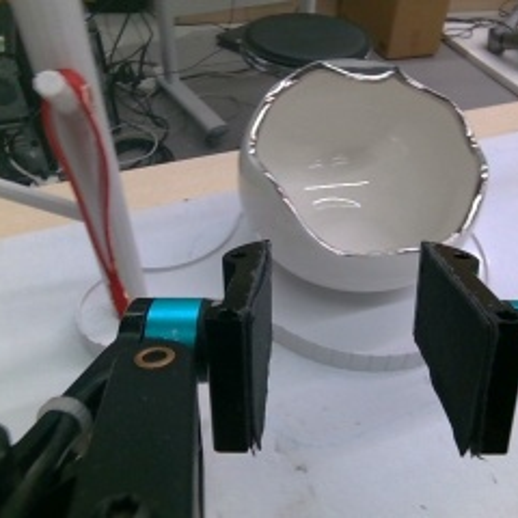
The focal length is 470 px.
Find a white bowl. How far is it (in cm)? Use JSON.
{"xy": [365, 167], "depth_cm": 30.8}
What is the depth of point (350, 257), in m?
0.219
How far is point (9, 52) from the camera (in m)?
1.174
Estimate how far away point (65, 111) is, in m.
0.150
